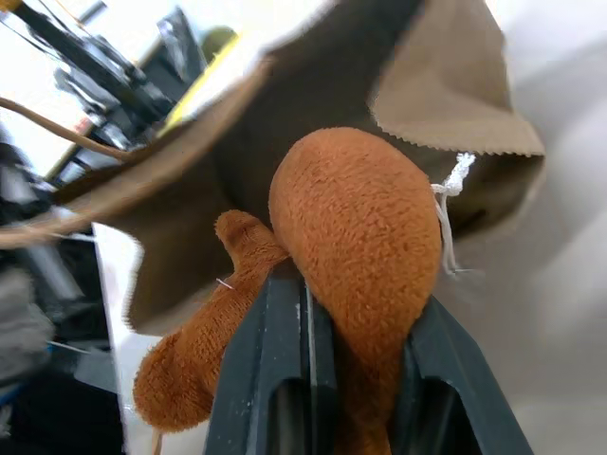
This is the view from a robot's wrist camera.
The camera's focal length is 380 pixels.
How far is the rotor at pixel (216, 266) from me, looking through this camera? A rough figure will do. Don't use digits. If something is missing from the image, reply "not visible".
not visible
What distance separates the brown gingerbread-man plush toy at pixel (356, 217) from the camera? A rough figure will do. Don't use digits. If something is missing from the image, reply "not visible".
Six centimetres.
